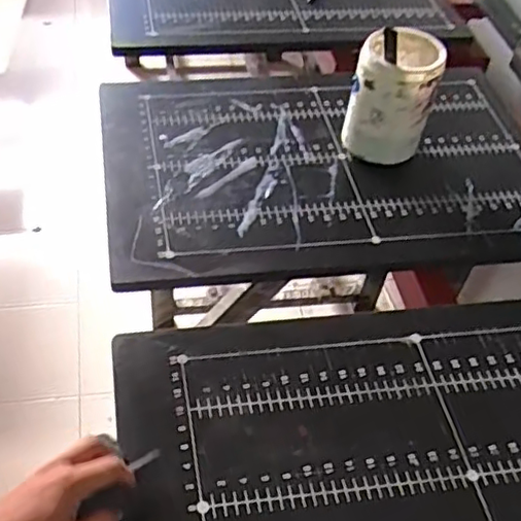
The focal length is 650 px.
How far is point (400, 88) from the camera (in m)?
0.778
